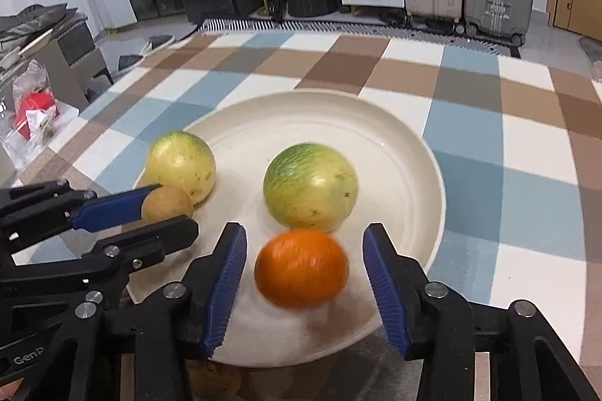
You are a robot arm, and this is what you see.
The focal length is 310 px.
Operator: Could you estimate how far the orange at (x=302, y=267) is from the camera? Give it in cm.
Robot: 11.8 centimeters
Operator: Tell me the distance between the camera and the cream plate at (x=411, y=155). Give it in cm.
Robot: 18.4 centimeters
Operator: The orange at (x=302, y=267): how wide? Give it in cm.
Robot: 4.0 centimeters
